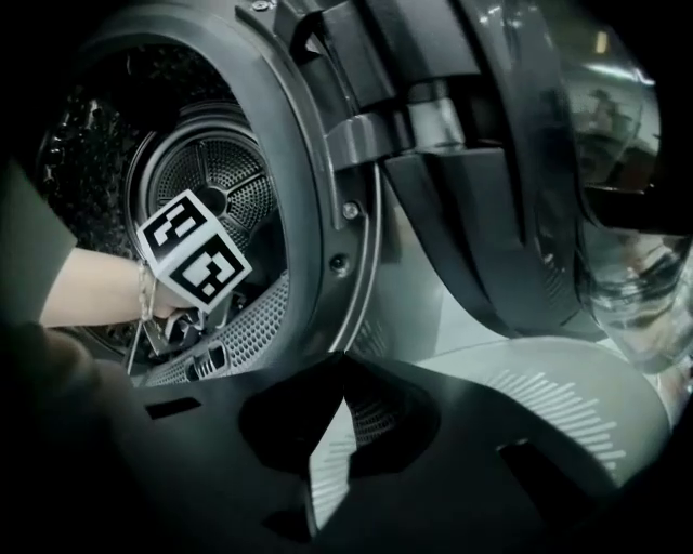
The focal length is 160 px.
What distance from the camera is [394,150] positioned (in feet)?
0.166

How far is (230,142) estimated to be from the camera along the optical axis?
1.045 ft

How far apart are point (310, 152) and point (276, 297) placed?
0.124m

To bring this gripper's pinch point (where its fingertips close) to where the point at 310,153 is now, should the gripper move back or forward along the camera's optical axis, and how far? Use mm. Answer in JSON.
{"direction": "back", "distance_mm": 33}

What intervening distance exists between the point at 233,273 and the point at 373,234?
11.7 centimetres

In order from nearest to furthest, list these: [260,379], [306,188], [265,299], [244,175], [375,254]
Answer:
[260,379]
[306,188]
[375,254]
[265,299]
[244,175]

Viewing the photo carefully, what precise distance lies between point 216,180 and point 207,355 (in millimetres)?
465

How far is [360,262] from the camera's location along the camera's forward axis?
119 mm

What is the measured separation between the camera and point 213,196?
364 mm

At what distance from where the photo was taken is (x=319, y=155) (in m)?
0.075

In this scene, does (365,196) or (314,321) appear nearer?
(365,196)

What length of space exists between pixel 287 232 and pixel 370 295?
0.263 ft

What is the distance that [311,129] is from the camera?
2.62 inches

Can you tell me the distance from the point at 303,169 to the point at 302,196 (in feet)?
0.049

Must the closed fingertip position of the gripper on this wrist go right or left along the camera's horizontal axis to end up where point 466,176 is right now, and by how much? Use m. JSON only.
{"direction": "right", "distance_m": 0.046}

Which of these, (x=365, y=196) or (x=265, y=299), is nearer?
(x=365, y=196)

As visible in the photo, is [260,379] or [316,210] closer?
[260,379]

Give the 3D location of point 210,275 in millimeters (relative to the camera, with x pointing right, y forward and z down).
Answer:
(-107, 107, 1)

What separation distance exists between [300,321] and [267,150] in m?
0.117

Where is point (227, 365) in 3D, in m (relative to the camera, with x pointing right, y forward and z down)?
(-0.124, 0.135, 0.096)

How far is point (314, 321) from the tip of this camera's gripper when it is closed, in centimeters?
3.1

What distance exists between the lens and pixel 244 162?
359 millimetres

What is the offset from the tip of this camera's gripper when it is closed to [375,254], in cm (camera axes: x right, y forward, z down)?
(2.7, 0.8, -6.7)

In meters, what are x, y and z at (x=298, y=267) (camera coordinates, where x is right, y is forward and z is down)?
(-0.032, 0.105, -0.004)

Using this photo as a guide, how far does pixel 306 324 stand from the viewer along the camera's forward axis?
12.6cm

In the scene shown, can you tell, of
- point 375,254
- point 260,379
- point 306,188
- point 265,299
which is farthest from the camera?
point 265,299

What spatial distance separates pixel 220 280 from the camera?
115mm
